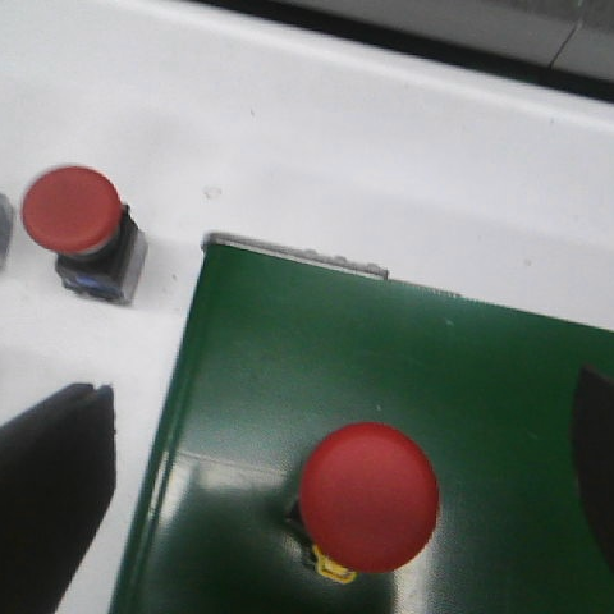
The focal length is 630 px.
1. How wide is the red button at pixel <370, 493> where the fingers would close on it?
0.037 m
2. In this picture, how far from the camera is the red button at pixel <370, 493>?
0.166 m
